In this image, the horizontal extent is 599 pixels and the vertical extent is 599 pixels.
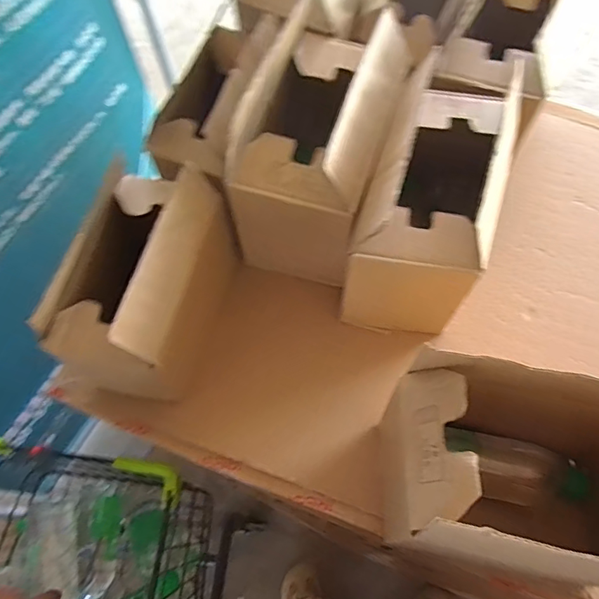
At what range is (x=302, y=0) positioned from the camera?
505 millimetres

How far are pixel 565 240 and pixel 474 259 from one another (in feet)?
0.930

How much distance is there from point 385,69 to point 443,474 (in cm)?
40.6

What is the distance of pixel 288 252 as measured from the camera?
636mm

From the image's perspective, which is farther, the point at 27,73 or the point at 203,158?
the point at 27,73

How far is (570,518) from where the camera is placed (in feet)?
1.471

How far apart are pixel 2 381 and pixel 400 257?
80.9cm

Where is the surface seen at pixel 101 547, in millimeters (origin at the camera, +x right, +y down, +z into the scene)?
(-344, 440, 824)

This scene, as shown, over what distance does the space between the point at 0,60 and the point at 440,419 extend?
721 mm

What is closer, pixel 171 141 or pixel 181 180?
pixel 181 180

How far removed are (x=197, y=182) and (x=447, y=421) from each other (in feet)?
1.022

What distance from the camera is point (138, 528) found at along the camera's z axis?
0.711 metres

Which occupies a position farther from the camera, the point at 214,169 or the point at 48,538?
the point at 48,538

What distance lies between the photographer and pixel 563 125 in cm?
70.2

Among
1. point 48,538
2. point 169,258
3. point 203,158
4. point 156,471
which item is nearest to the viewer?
point 169,258

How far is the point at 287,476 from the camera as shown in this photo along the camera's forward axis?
50.5 cm

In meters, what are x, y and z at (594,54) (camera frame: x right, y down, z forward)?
(1.110, -0.904, 1.751)

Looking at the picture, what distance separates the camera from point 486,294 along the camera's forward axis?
0.596 metres

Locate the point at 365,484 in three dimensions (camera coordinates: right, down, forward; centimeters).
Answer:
(7.4, 20.5, 49.2)

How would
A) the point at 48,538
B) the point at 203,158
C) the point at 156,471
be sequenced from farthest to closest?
the point at 48,538 → the point at 156,471 → the point at 203,158

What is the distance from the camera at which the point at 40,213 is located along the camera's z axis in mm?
837

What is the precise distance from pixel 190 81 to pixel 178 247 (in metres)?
0.191

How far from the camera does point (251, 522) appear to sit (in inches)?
44.90
